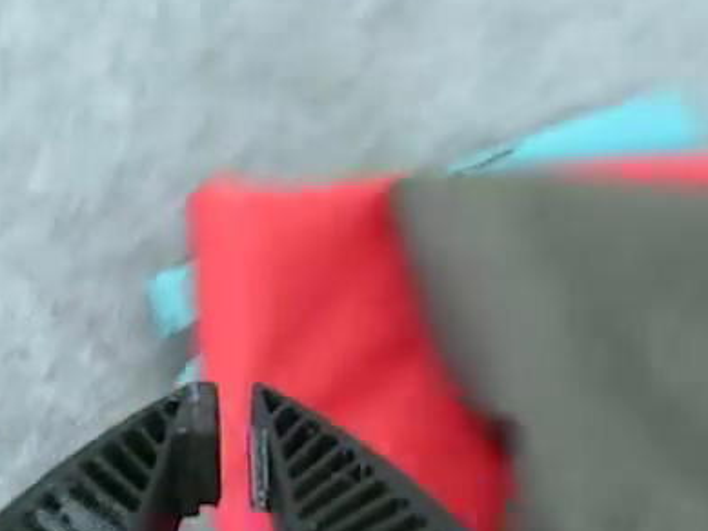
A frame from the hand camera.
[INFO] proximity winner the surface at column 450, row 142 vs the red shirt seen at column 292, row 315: The red shirt seen at column 292, row 315.
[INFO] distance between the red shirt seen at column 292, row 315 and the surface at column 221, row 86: 0.073 m.
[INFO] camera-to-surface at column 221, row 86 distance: 0.217 m.
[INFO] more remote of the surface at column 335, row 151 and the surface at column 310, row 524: The surface at column 335, row 151.
